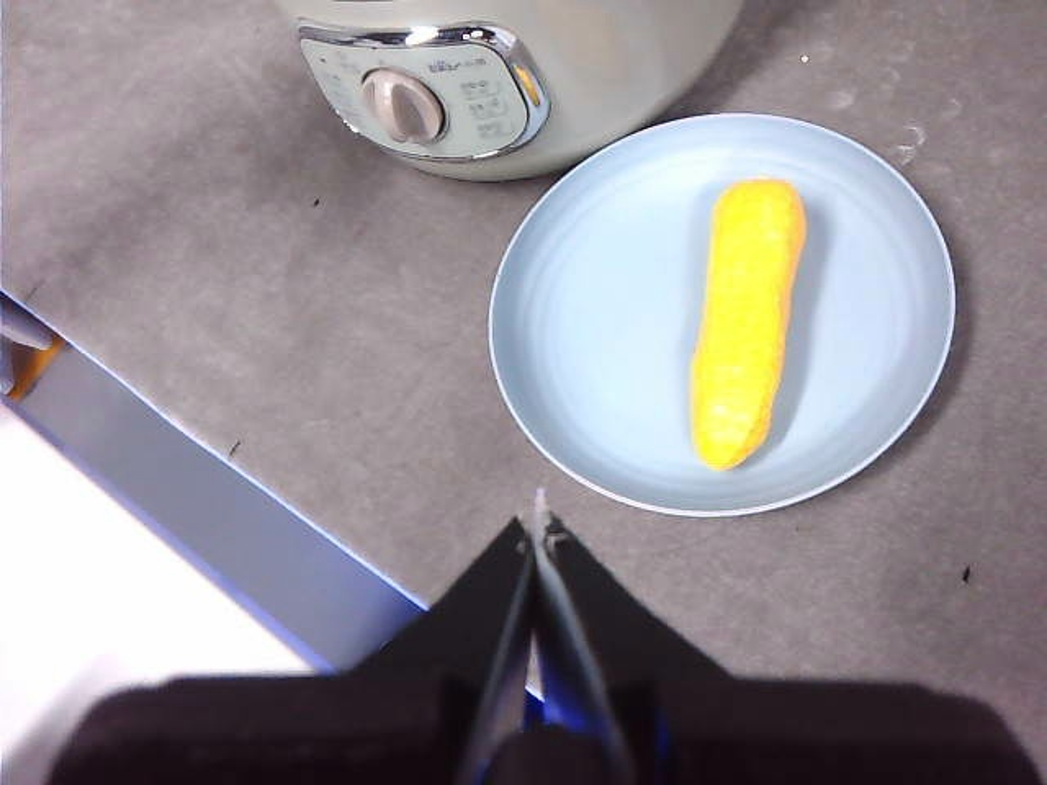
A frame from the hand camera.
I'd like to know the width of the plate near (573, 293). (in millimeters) Just about 198 millimeters.
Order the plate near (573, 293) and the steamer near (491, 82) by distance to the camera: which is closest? The steamer is nearer the lens.
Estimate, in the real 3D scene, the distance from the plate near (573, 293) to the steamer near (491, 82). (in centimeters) Just about 10.4 centimeters.
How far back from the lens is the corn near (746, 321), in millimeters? Somewhere near 303 millimeters.
